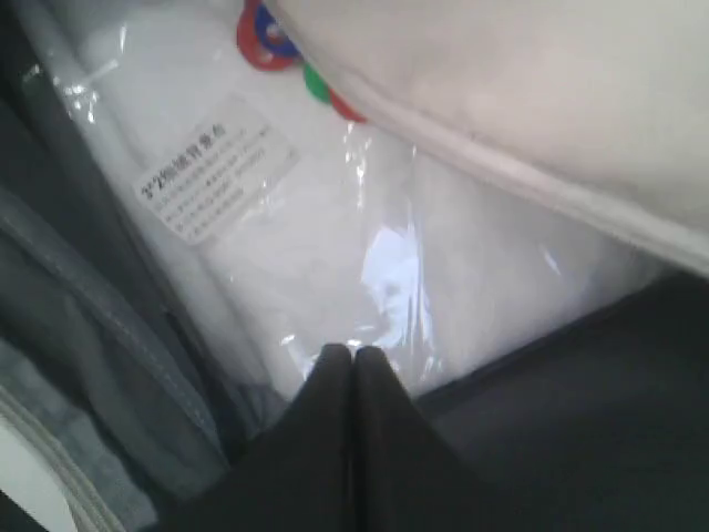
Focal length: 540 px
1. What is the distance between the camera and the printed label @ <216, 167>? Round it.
0.19 metres
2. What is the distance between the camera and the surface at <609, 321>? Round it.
0.20 metres
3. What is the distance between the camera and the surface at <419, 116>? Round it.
0.19 metres
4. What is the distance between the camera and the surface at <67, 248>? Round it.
0.16 metres
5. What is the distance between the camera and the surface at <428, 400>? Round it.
0.21 metres
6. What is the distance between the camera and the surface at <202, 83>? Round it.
0.19 metres
